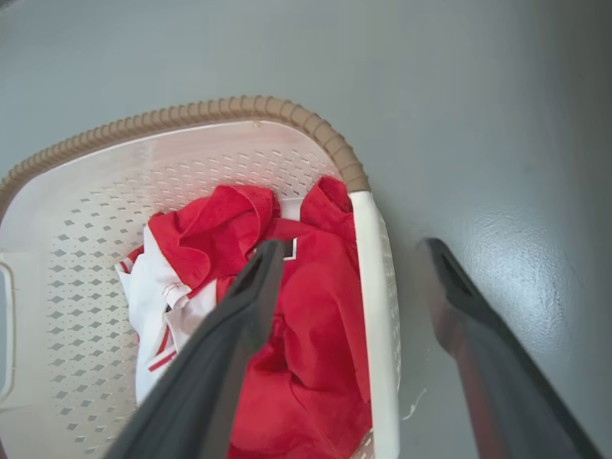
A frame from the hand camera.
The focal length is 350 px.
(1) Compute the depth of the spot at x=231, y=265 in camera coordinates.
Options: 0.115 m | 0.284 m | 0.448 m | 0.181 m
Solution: 0.284 m
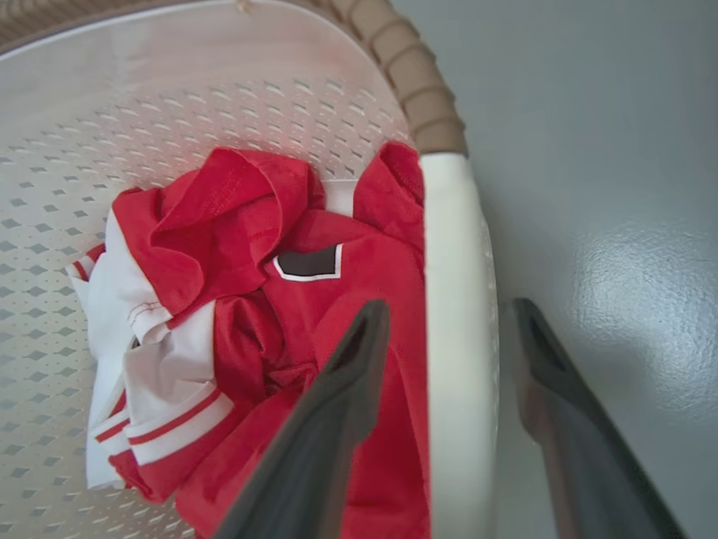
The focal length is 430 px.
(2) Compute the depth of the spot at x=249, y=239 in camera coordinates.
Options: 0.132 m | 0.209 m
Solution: 0.209 m
